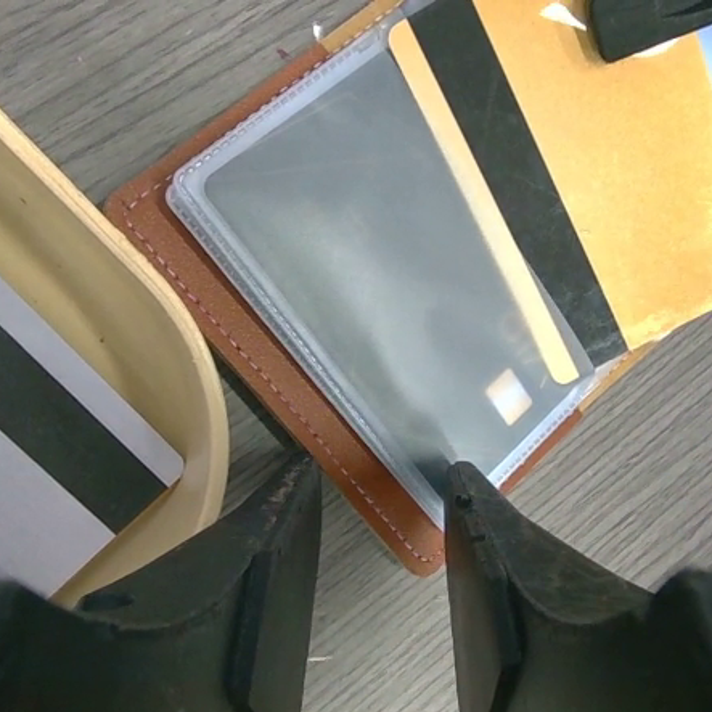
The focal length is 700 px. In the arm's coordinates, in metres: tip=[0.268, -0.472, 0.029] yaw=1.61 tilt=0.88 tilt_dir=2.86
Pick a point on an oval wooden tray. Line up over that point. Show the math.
Oval wooden tray: pixel (175, 322)
Spot straight below the gripper: (378, 473)
Error right in the picture ~ -0.043 m
Error up in the picture ~ 0.031 m
Picture right, in the arm's axes = (cos(yaw), sin(yaw)) = (cos(1.61), sin(1.61)) = (-0.039, 0.999)
Picture up, in the arm's axes = (-sin(yaw), cos(yaw)) = (-0.999, -0.039)
Move = error right * picture right + error up * picture up = -0.043 * (-0.039, 0.999) + 0.031 * (-0.999, -0.039) = (-0.029, -0.044) m
New position = tip + move = (0.268, -0.472) + (-0.029, -0.044) = (0.239, -0.516) m
Distance to move = sqrt((-0.029)**2 + (-0.044)**2) = 0.053 m
Lined up to begin with (within 0.02 m)? 0.053 >= 0.02, so no
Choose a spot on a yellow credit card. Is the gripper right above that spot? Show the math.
Yellow credit card: pixel (609, 177)
Spot straight below the gripper: (378, 473)
Error right in the picture ~ 0.050 m
Error up in the picture ~ 0.064 m
Picture right, in the arm's axes = (cos(yaw), sin(yaw)) = (cos(1.61), sin(1.61)) = (-0.039, 0.999)
Picture up, in the arm's axes = (-sin(yaw), cos(yaw)) = (-0.999, -0.039)
Move = error right * picture right + error up * picture up = 0.050 * (-0.039, 0.999) + 0.064 * (-0.999, -0.039) = (-0.066, 0.047) m
New position = tip + move = (0.268, -0.472) + (-0.066, 0.047) = (0.202, -0.425) m
Distance to move = sqrt((-0.066)**2 + 0.047**2) = 0.081 m
Lined up (within 0.02 m)? 0.081 >= 0.02, so no
